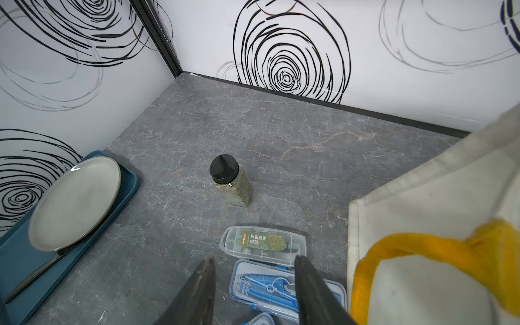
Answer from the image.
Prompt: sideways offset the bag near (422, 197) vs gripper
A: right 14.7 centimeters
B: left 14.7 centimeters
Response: A

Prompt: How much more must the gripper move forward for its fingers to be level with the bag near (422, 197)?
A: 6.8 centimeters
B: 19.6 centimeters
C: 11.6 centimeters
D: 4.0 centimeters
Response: A

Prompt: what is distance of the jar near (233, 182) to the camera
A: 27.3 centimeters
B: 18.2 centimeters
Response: A

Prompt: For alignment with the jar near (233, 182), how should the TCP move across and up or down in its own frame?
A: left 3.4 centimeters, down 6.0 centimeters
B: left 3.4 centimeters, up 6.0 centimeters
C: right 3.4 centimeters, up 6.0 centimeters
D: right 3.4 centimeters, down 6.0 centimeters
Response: A

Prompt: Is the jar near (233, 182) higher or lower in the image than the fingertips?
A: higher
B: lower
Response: A

